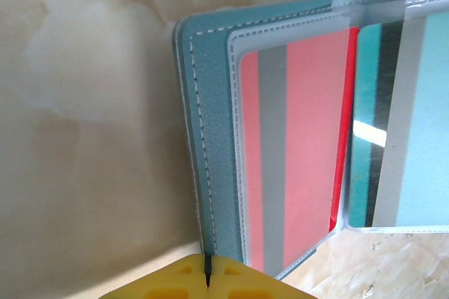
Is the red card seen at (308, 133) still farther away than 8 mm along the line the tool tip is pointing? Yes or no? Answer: Yes.
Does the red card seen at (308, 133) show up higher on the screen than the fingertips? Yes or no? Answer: Yes.
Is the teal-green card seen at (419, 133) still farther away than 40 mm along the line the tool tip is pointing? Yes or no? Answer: No.
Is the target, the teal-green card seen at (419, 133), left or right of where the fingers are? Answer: Right.
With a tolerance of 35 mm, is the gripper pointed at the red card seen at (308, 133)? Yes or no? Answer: No.
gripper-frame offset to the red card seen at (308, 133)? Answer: Right 32 mm / up 40 mm / forward 20 mm.
